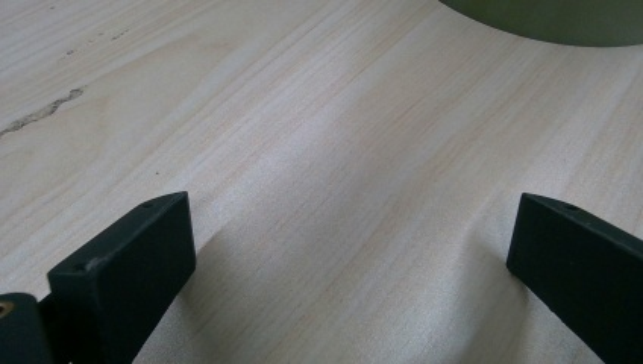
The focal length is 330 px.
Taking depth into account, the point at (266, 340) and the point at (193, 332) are 2cm apart.
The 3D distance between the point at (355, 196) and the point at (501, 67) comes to 9cm.
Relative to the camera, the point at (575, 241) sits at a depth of 7cm.
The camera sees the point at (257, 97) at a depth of 13cm.
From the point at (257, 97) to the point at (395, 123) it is 5cm.
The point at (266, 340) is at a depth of 9cm.
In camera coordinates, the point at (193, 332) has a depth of 9cm.
